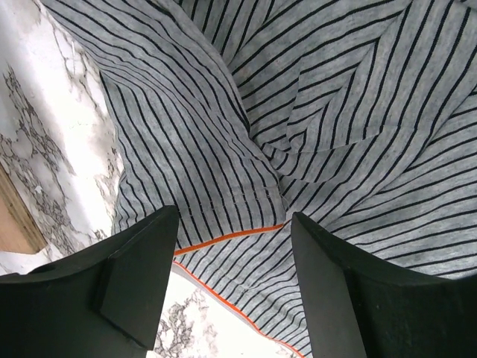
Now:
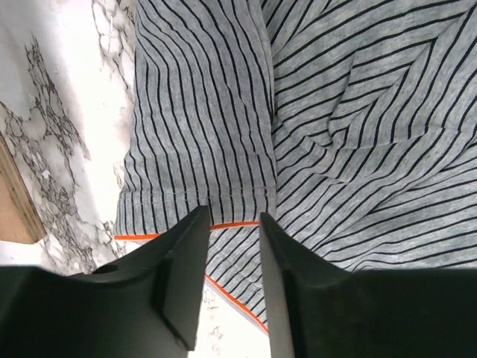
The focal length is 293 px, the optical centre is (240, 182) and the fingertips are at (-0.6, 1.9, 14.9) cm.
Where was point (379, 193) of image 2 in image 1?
[351, 196]
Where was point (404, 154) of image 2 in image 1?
[364, 154]
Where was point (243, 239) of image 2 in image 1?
[226, 244]
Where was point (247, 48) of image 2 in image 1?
[196, 63]
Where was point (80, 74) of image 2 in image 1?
[53, 96]
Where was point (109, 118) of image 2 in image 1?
[84, 135]
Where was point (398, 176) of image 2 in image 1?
[360, 177]
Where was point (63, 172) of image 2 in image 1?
[53, 187]
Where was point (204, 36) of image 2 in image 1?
[155, 61]
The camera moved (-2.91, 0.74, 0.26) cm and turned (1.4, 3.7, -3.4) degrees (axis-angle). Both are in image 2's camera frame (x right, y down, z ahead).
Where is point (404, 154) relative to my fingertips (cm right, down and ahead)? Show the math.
In image 1: (364, 154)
Lens distortion: small
Without the rotation = (364, 154) rotated by (-1.4, -3.7, 3.4) degrees = (343, 168)
Parallax in x = 343 - 404 = -61 px
Pixels from centre = 343 - 240 = 103 px
Depth = (focal length · move right - pixels from centre · move ahead) / parallax = (293 · (-2.91) - 103 · 0.26) / (-61) = (-852.63 - 26.78) / (-61) = -879.41 / (-61) = 14.4 cm
Right of the camera = (x - centre x) · depth / focal length = (404 - 240) · 14.4 / 293 = 8.1 cm
Down from the camera = (y - centre y) · depth / focal length = (154 - 182) · 14.4 / 293 = -1.4 cm
From the fingertips = (right, down, depth) - fingertips = (8.1, -1.4, 14.4) - (-0.6, 1.9, 14.9) = (8.7, -3.3, -0.5) cm
Between the fingers? no
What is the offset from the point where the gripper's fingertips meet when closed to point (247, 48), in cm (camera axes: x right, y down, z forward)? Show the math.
In image 1: (196, 63)
Lens distortion: small
Without the rotation = (196, 63) rotated by (-1.4, -3.7, 3.4) degrees = (184, 67)
Parallax in x = 184 - 247 = -63 px
Pixels from centre = 184 - 240 = -56 px
Depth = (focal length · move right - pixels from centre · move ahead) / parallax = (293 · (-2.91) - (-56) · 0.26) / (-63) = (-852.63 - (-14.56)) / (-63) = -838.07 / (-63) = 13.3 cm
Right of the camera = (x - centre x) · depth / focal length = (247 - 240) · 13.3 / 293 = 0.3 cm
Down from the camera = (y - centre y) · depth / focal length = (48 - 182) · 13.3 / 293 = -6.1 cm
From the fingertips = (right, down, depth) - fingertips = (0.3, -6.1, 13.3) - (-0.6, 1.9, 14.9) = (0.9, -8.0, -1.6) cm
Between the fingers? no
